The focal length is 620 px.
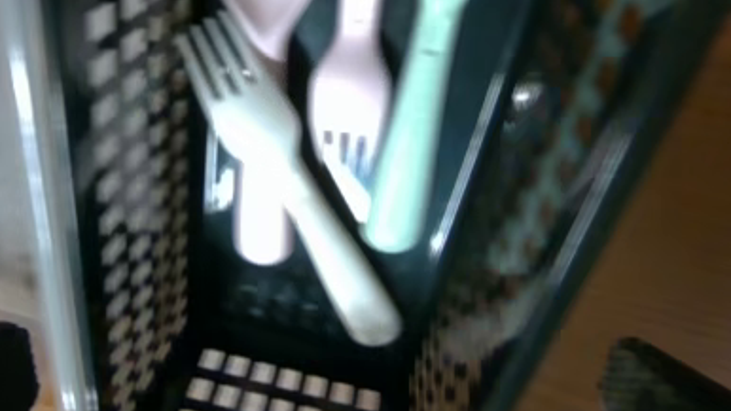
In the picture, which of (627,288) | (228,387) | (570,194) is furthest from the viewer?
(228,387)

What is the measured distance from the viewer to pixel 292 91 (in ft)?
0.70

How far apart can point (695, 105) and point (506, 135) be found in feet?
0.21

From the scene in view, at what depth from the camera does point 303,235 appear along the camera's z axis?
9.43 inches

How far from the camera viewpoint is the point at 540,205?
0.16m

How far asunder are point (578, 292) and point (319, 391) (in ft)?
0.57

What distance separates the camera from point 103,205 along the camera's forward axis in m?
0.16

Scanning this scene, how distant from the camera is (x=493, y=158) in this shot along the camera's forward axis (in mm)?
209

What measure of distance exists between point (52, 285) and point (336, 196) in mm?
107

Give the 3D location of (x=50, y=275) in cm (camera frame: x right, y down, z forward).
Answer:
(-8.3, 1.9, 15.7)

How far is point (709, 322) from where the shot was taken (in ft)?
0.85

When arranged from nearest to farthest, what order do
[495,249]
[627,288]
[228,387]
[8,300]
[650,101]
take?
[650,101]
[495,249]
[627,288]
[228,387]
[8,300]

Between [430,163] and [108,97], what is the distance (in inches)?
4.32

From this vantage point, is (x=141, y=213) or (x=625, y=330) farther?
(x=625, y=330)

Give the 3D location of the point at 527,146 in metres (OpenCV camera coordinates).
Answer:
(0.045, -0.017, 0.178)

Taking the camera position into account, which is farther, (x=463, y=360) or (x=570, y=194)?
(x=463, y=360)

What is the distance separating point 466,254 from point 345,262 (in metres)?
0.05

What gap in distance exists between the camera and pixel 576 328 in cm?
27.1

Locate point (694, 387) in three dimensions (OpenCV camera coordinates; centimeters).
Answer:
(4.1, 2.2, 8.2)

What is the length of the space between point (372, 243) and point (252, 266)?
0.06m

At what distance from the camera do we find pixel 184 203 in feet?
0.75

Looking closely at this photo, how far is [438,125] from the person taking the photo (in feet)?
0.68
